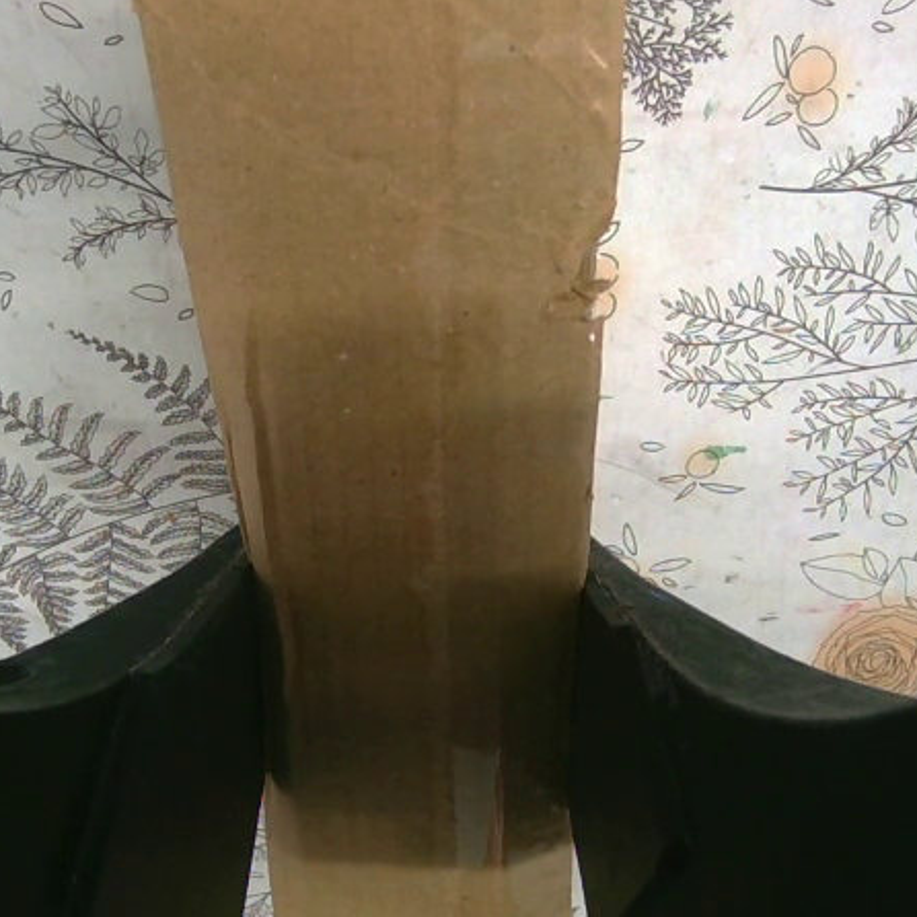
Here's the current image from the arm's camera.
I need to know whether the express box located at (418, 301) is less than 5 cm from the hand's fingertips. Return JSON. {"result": false}
